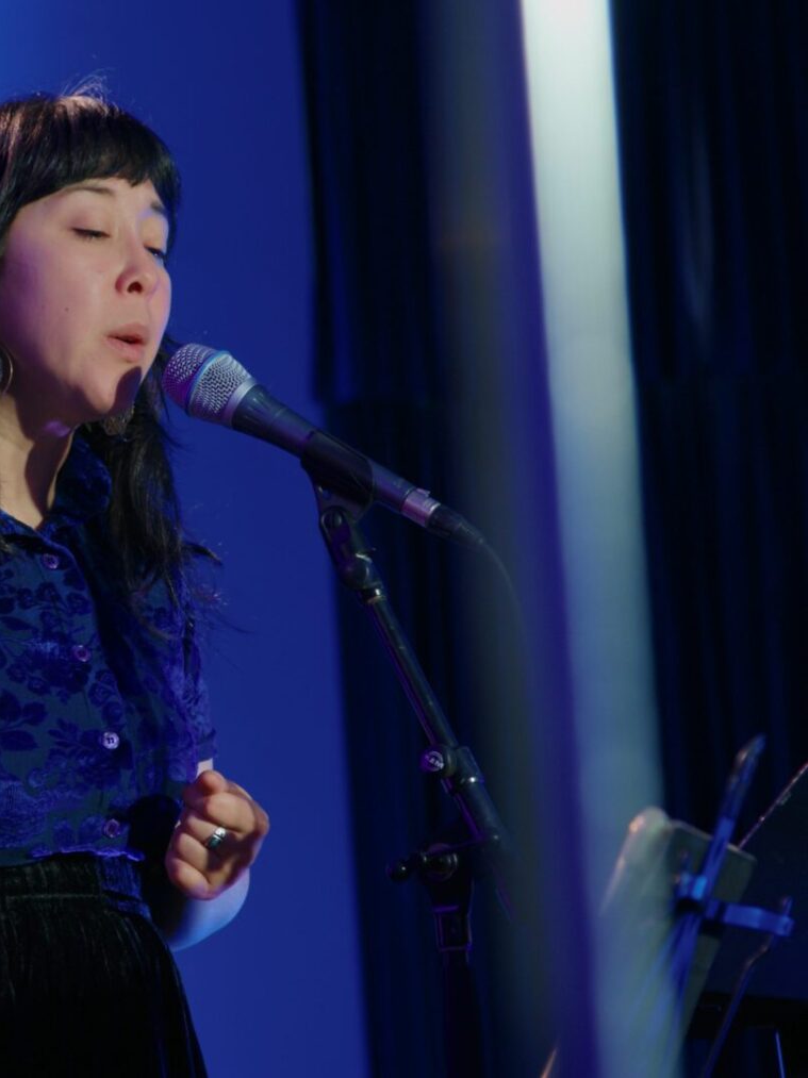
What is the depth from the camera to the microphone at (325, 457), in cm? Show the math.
Edges: (163, 363), (482, 539)
Real span parallel to the image plane ≈ 21.8 cm
Span in pixels = √((482 - 163)² + (539 - 363)²) = 364 px
Focal length ≈ 12390 px
Depth = focal length × real span / span in pixels = 12390 × 21.8 / 364 = 742.0 cm
